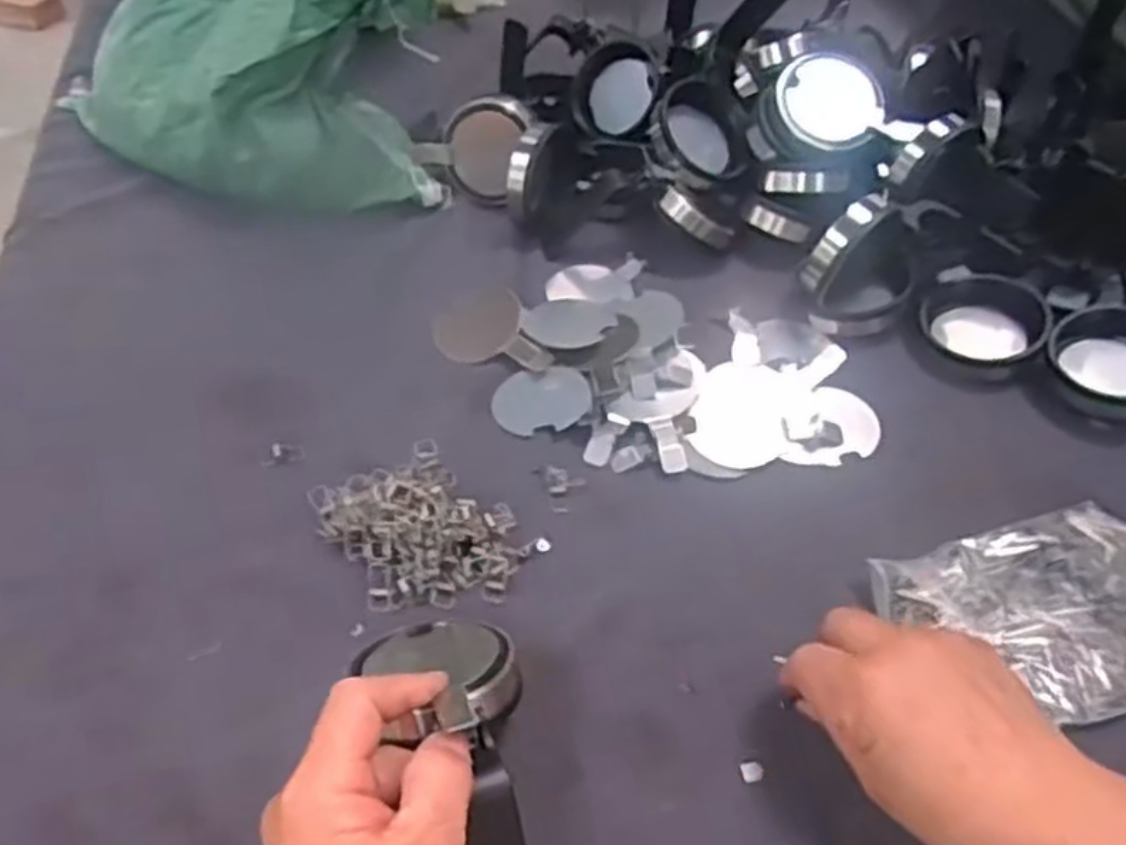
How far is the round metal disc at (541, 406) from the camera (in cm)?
53.6
